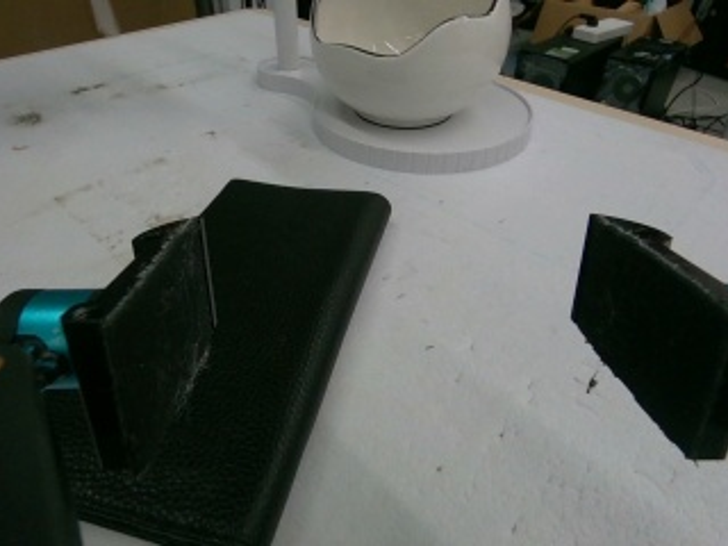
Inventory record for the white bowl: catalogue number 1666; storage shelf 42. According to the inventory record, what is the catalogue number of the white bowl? Catalogue number 1666.
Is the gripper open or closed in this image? The gripper is open.
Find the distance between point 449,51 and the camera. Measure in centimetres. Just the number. 29.2
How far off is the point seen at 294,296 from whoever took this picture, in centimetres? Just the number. 20.8
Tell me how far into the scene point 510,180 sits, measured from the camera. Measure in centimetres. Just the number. 32.0
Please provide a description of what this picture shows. The picture shows two black gripper jaws above a white work surface, with a black leather-textured item lying flat beneath the left jaw and a white bowl with a wavy, dark-edged rim standing on a round white base behind.
